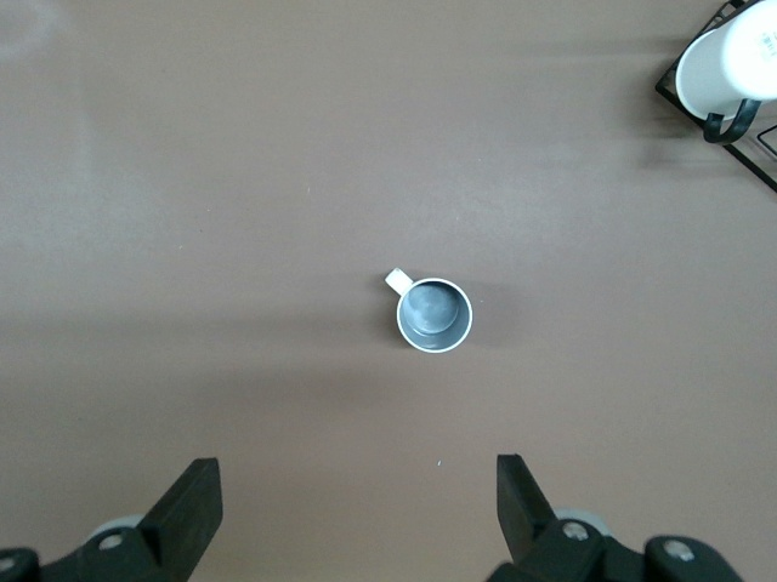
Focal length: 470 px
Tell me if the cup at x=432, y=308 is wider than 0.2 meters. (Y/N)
N
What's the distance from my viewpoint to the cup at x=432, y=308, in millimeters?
581 millimeters
